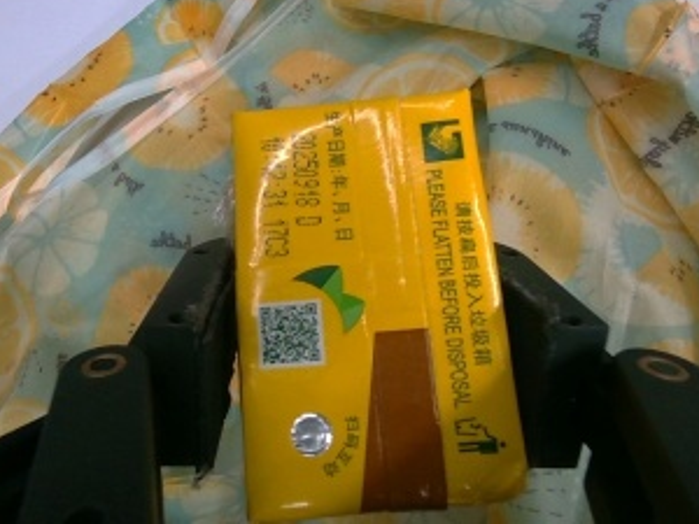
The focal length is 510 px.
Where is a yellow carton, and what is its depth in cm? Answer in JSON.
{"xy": [383, 427], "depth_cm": 7.6}
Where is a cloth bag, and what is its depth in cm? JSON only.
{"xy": [625, 64], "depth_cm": 13.6}
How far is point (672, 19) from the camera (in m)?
0.138
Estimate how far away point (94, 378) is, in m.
0.064
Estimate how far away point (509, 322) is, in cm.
8.2
